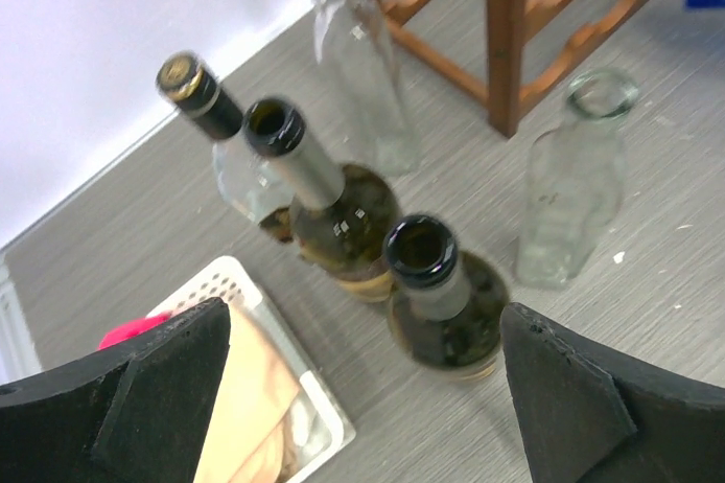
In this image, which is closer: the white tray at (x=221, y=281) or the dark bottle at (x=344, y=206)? The dark bottle
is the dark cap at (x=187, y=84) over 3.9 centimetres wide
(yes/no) No
